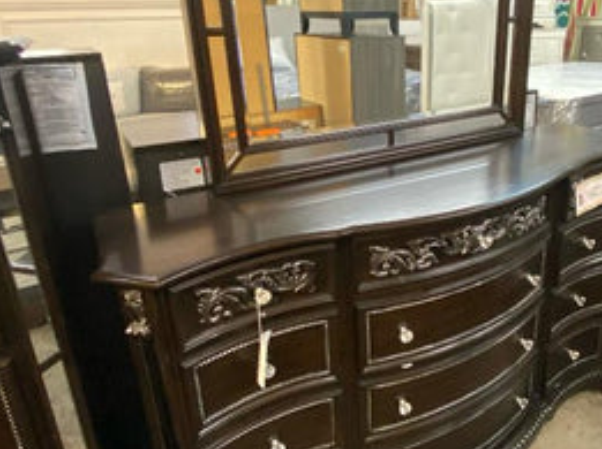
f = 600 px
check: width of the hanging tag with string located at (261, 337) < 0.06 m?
Yes

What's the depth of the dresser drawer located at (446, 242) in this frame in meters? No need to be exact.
1.6 m

